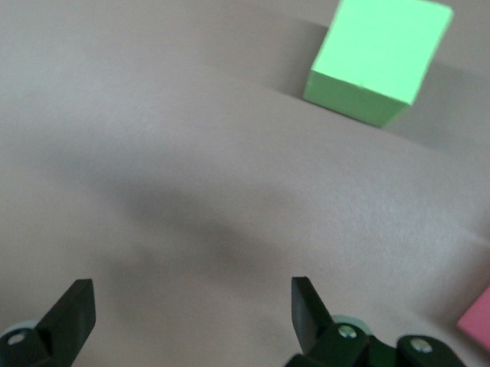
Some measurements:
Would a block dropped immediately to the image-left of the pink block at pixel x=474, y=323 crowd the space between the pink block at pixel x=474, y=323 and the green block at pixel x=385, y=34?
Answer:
Yes
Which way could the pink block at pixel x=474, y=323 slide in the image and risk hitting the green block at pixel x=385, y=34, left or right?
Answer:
Left
